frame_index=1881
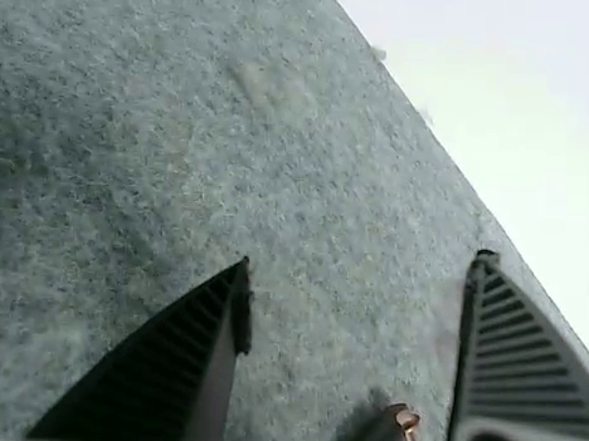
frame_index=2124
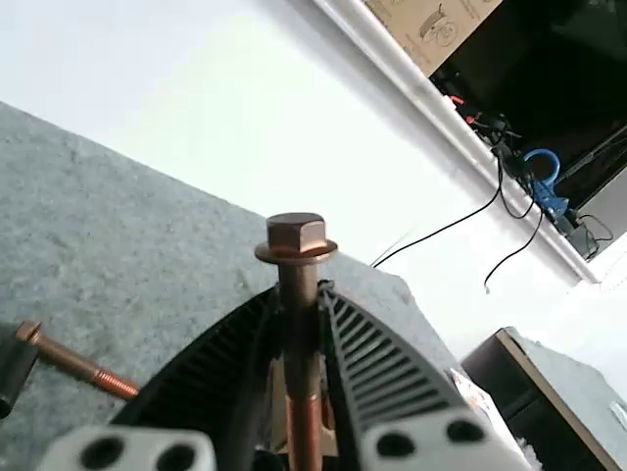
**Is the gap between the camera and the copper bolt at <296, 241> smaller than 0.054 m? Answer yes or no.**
No.

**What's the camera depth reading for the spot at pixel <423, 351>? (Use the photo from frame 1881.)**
The image puts the spot at pixel <423, 351> at a depth of 0.326 m.

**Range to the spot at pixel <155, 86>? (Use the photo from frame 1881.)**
The spot at pixel <155, 86> is at a depth of 0.253 m.

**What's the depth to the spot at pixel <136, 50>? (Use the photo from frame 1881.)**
The z-distance from the camera to the spot at pixel <136, 50> is 0.253 m.

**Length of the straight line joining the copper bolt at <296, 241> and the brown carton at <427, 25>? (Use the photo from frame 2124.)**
Between the copper bolt at <296, 241> and the brown carton at <427, 25>, the distance is 0.508 m.

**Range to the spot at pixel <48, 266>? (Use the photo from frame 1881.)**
Measured from the camera, the spot at pixel <48, 266> is 0.183 m away.

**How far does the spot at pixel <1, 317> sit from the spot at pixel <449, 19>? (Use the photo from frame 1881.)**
The straight-line distance between the spot at pixel <449, 19> and the spot at pixel <1, 317> is 0.369 m.

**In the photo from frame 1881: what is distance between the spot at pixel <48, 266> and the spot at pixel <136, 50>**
Measured in 3D, the distance from the spot at pixel <48, 266> to the spot at pixel <136, 50> is 0.116 m.

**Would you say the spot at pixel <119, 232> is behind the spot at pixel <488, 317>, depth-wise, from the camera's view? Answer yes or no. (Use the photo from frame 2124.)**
No.

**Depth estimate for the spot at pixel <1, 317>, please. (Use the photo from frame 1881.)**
Measured from the camera, the spot at pixel <1, 317> is 0.166 m away.

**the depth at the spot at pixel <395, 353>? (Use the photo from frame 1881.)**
The spot at pixel <395, 353> sits 0.305 m from the camera.

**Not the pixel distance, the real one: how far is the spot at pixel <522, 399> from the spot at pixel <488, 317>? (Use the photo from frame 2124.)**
The real-world distance between the spot at pixel <522, 399> and the spot at pixel <488, 317> is approximately 0.224 m.

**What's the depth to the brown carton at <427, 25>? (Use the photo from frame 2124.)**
The brown carton at <427, 25> lies at roughly 0.529 m from the camera.

